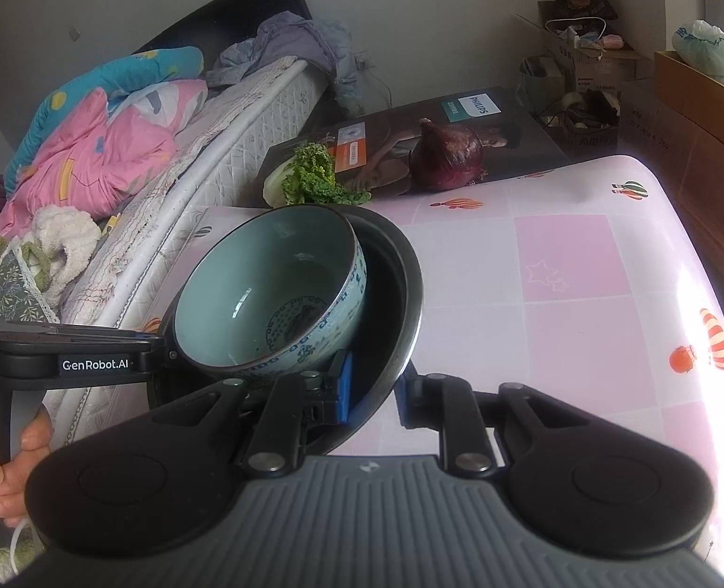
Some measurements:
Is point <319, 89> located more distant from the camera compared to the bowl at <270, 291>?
Yes
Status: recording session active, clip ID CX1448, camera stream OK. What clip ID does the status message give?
The clip ID is CX1448.
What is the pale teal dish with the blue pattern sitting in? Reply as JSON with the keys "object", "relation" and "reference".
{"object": "pale teal bowl", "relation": "in", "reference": "metal bowl"}
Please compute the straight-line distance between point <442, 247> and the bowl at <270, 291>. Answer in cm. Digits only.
18.2
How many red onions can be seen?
Just one.
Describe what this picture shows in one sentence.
A black gripper is at a table with a pink and white checked cover, where a pale teal bowl sits in a metal bowl near a leafy green vegetable and a red onion, with a bed and boxes in the background.
